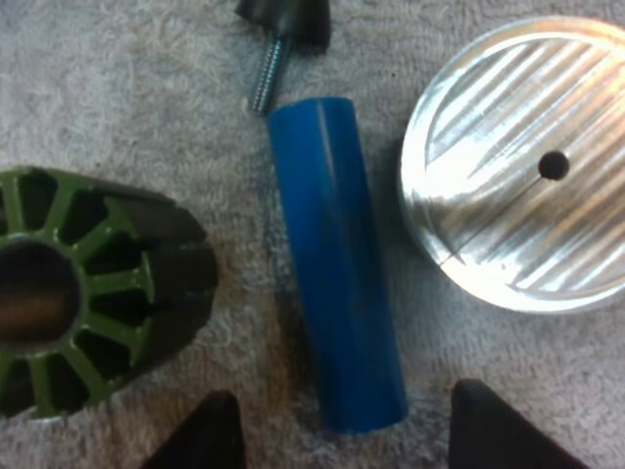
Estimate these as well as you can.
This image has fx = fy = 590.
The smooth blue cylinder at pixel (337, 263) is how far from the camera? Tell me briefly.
Roughly 4.4 in.

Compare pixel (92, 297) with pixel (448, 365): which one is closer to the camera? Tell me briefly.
Pixel (92, 297) is nearer the lens.

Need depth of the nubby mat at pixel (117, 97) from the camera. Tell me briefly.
5.2 in or so.

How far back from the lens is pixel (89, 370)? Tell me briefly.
Depth: 3.7 in.

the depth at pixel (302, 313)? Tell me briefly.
Pixel (302, 313) sits about 5.1 in away.

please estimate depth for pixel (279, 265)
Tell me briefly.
The camera is 5.1 in from pixel (279, 265).

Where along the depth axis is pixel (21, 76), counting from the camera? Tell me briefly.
It's about 5.2 in away.

